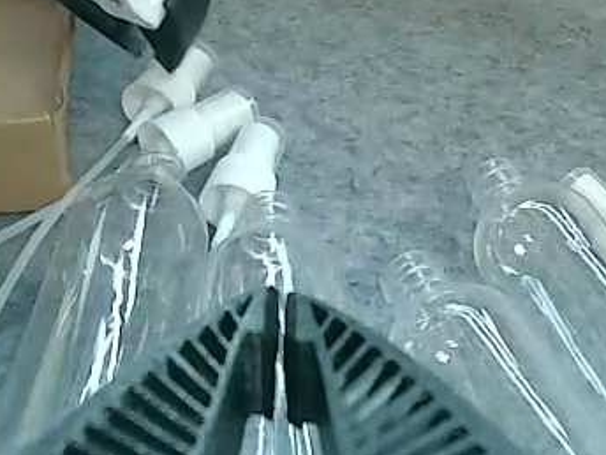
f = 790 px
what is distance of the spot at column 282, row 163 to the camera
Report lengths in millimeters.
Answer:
293
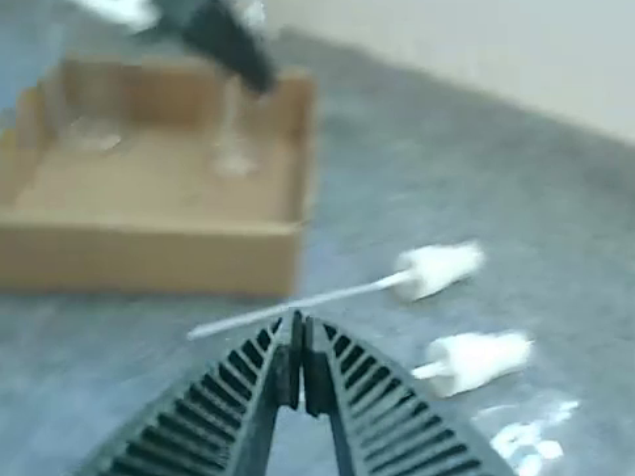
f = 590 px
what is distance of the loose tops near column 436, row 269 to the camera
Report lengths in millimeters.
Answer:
278
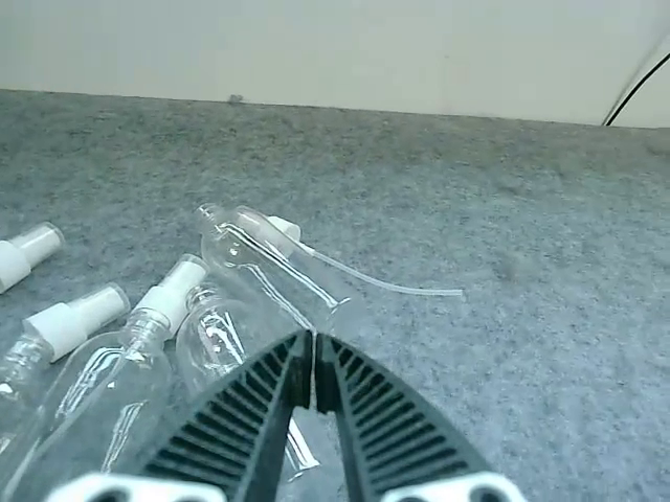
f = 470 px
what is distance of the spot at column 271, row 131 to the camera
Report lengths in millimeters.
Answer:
396
